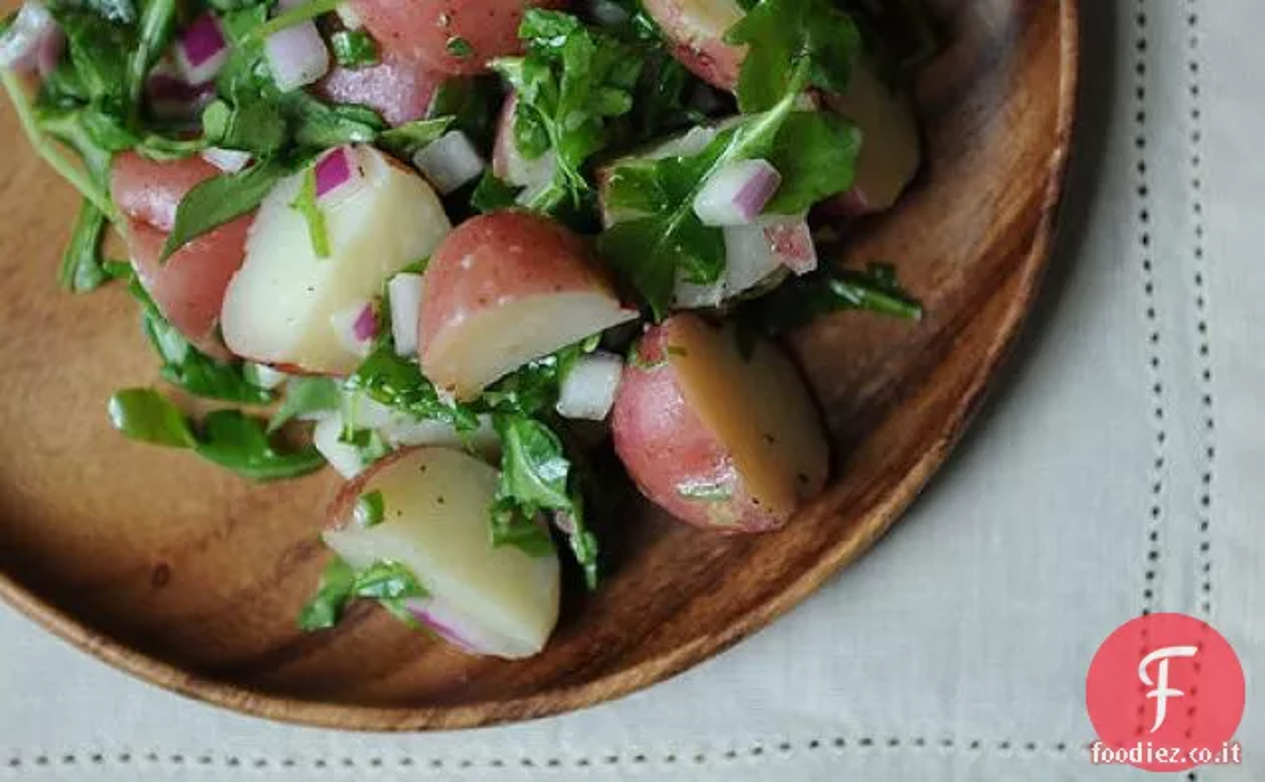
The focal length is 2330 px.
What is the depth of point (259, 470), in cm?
46.1
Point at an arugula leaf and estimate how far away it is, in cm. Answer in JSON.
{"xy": [211, 438], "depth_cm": 46.4}
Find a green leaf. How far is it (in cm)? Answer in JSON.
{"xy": [567, 98], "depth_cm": 42.0}
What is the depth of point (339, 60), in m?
0.440
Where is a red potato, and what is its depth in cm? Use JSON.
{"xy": [719, 428], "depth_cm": 42.6}
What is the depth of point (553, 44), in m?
0.424
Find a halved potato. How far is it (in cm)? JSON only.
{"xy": [452, 552], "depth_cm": 43.8}
